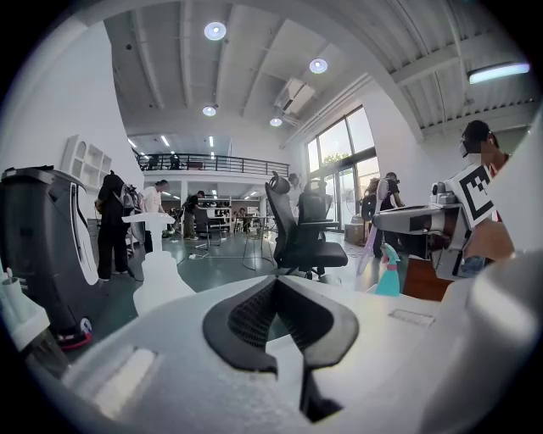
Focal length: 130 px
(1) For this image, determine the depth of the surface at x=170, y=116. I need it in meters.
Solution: 3.651 m
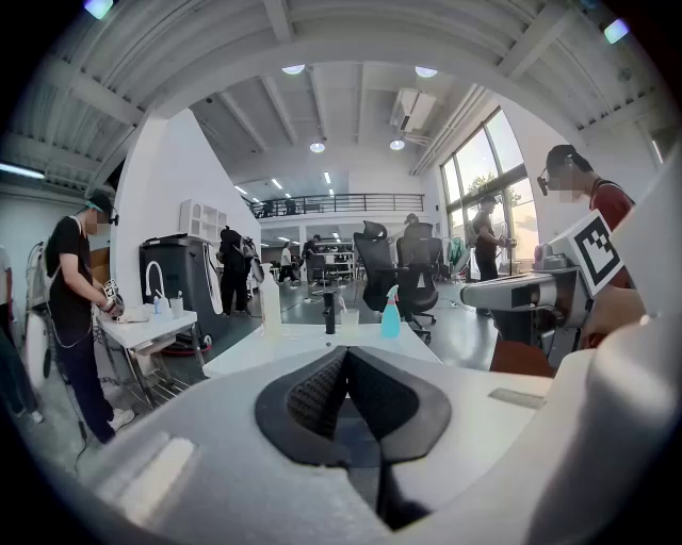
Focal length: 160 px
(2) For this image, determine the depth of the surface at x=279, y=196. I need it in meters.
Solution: 6.666 m
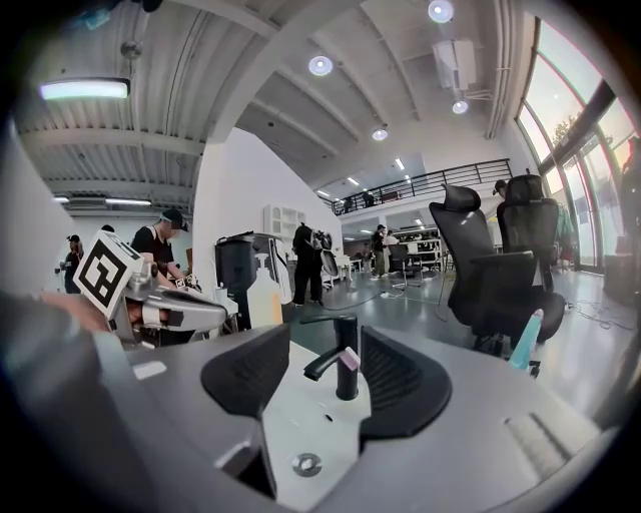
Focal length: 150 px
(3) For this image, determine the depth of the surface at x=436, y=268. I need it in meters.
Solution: 4.297 m
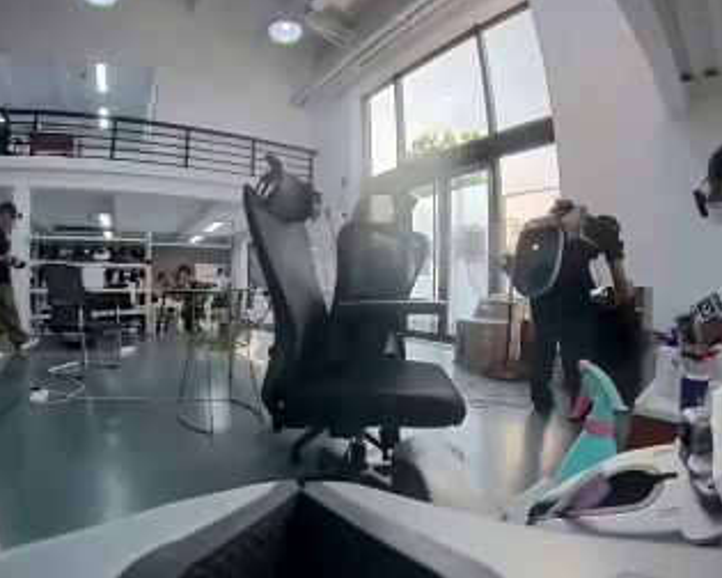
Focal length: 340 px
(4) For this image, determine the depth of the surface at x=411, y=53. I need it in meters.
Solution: 4.902 m
